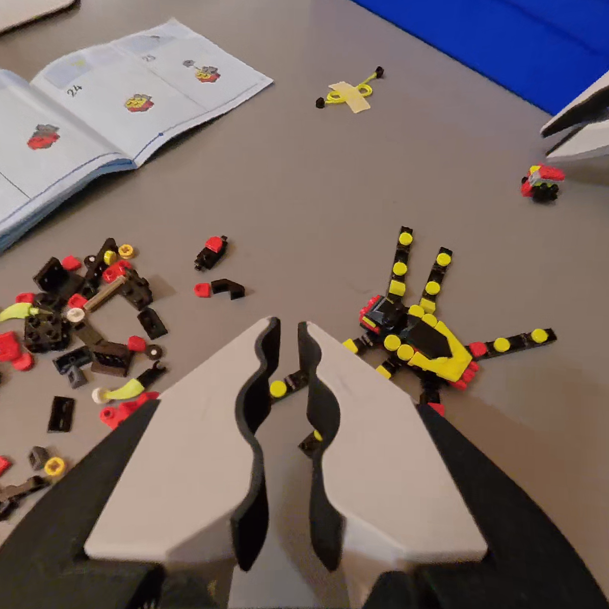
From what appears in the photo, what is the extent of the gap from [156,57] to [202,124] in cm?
7.5

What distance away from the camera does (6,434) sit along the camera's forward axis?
17.1 cm

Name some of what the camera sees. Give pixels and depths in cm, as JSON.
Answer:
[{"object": "open instruction booklet", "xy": [29, 138], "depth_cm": 24.5}, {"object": "black-and-yellow spider model", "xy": [426, 345], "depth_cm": 20.3}]

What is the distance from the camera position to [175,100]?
30.2 centimetres

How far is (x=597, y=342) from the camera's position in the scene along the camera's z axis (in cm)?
24.8

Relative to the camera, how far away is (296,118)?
1.047 ft

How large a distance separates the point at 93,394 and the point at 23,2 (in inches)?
12.70

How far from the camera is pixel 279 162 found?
29.1 centimetres

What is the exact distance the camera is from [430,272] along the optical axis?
0.828 feet

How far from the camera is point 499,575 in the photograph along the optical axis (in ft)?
0.185

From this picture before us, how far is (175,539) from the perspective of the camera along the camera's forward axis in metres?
0.060

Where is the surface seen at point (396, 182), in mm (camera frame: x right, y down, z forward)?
(63, -80, 298)

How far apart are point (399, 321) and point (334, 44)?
0.905ft

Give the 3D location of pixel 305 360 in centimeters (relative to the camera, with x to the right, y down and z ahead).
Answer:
(0.0, 1.9, 13.0)
